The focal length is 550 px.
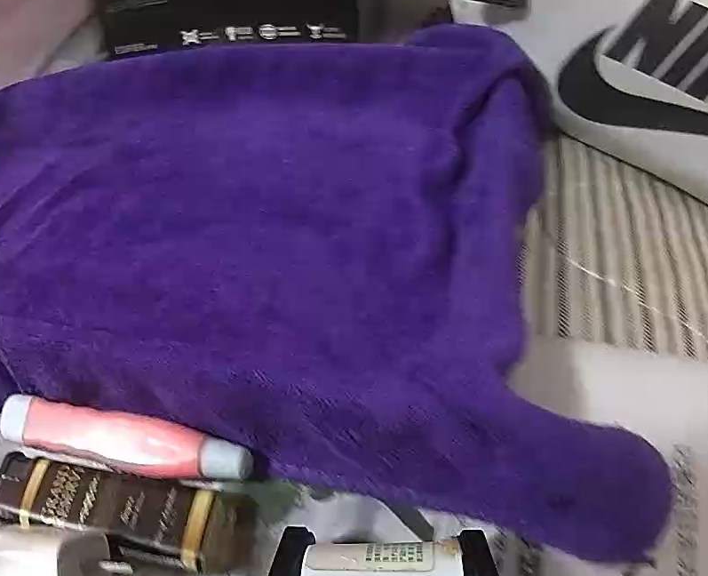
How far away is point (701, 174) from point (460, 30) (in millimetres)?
135

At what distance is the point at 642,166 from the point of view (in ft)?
0.773

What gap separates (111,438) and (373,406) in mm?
79

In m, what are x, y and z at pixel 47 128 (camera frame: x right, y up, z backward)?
(-0.196, 0.113, -0.307)

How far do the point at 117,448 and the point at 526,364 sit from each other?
0.123 metres

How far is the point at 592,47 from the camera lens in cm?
21.5

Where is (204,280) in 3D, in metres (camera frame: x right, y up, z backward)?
(-0.053, 0.004, -0.193)

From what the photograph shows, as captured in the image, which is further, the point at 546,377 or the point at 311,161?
the point at 311,161

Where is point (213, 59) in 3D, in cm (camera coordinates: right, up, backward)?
(-7.8, 13.2, -28.4)

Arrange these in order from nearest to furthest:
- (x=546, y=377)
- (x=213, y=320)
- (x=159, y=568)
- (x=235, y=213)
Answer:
(x=159, y=568) < (x=546, y=377) < (x=213, y=320) < (x=235, y=213)

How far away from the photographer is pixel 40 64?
369mm

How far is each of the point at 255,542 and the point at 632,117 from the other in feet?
0.748

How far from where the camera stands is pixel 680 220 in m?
0.217

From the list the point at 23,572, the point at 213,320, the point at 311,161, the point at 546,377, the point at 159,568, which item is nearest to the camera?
the point at 23,572

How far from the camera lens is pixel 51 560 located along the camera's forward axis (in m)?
0.098

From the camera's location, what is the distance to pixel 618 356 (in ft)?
0.523

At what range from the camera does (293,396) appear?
0.117 m

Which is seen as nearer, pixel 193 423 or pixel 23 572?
pixel 23 572

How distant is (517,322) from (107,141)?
25.8 centimetres

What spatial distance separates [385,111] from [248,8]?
0.171 metres

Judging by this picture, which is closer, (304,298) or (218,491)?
(218,491)

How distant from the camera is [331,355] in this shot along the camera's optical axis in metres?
0.164

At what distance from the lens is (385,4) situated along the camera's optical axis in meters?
0.398
